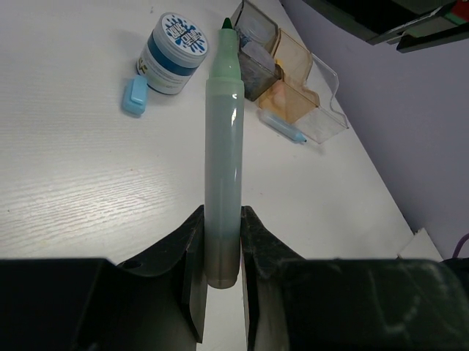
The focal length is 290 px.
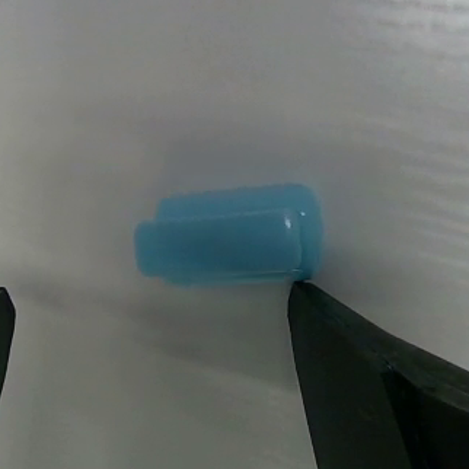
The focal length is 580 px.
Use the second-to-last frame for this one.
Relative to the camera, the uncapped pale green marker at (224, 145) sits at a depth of 10 centimeters.
